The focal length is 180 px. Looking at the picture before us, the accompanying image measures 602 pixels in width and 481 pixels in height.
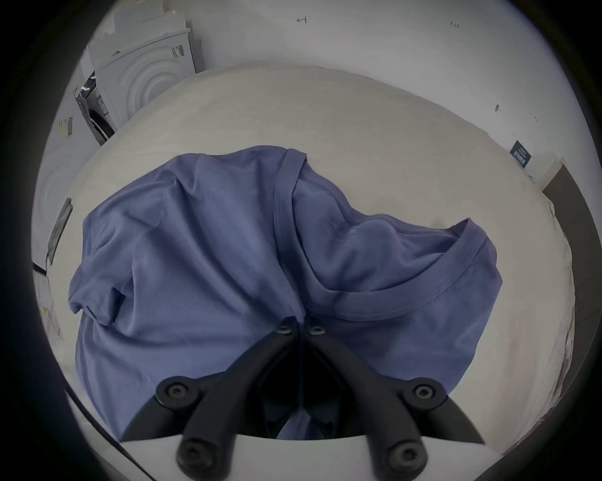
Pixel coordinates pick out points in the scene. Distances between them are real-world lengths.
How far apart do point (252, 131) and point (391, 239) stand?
0.694ft

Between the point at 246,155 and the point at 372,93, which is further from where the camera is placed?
the point at 372,93

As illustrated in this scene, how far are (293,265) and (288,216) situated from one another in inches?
1.46

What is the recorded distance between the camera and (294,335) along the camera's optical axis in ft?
0.276

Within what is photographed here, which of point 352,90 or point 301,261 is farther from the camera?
point 352,90

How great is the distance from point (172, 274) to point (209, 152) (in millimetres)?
152

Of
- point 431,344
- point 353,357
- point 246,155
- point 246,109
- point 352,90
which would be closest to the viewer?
point 353,357

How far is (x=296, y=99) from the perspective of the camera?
10.14 inches

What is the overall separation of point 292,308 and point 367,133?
23.8 centimetres

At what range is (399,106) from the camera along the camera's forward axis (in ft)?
0.960

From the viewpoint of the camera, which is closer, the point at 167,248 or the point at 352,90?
the point at 167,248

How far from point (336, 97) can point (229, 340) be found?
16.16 inches

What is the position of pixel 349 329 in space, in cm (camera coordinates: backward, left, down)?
(-11.0, -3.3, 6.2)

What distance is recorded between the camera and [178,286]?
4.41 inches

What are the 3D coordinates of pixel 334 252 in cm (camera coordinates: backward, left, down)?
(-12.4, -2.3, 0.8)

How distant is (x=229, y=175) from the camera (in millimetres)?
145

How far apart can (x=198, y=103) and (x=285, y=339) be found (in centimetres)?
46.7

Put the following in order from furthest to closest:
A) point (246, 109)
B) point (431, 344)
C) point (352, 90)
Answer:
point (352, 90) > point (246, 109) > point (431, 344)

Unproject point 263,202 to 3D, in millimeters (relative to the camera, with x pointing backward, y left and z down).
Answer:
(-139, 31, -31)

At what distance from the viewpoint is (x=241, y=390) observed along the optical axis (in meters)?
0.044

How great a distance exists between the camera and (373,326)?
11.1cm

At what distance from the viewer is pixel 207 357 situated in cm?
9.5

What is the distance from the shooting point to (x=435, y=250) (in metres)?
0.126
